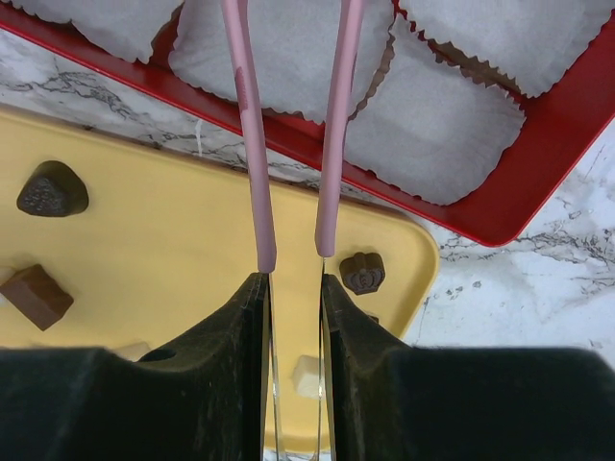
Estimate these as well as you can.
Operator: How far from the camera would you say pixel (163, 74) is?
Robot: 16.5 centimeters.
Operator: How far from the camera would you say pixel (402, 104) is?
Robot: 19.2 centimeters.
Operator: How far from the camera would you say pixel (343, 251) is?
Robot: 23.3 centimeters.
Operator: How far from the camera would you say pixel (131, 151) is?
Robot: 19.7 centimeters.
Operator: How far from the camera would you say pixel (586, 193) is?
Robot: 22.6 centimeters.
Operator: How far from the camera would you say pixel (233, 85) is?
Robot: 18.2 centimeters.
